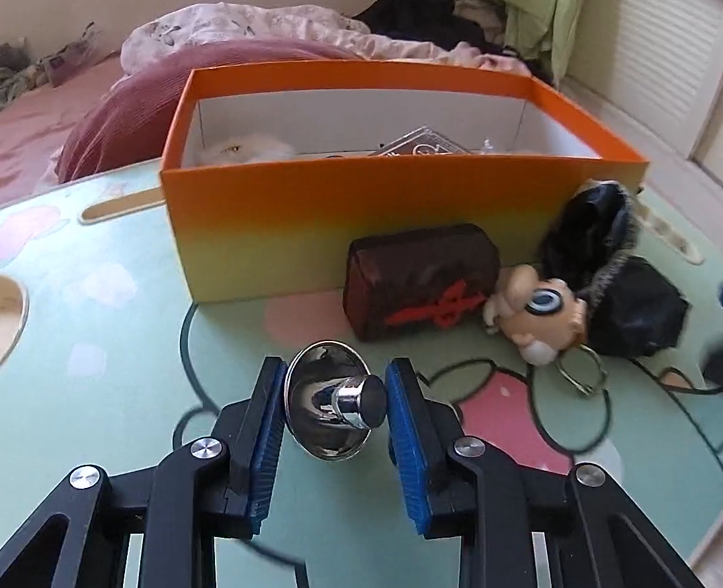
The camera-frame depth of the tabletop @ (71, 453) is 11.4 centimetres.
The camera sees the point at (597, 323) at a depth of 16.3 centimetres.
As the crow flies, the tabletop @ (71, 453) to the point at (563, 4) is 124.2 centimetres.
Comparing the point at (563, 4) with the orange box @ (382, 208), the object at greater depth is the point at (563, 4).
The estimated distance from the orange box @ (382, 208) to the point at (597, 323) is 11.2 centimetres.
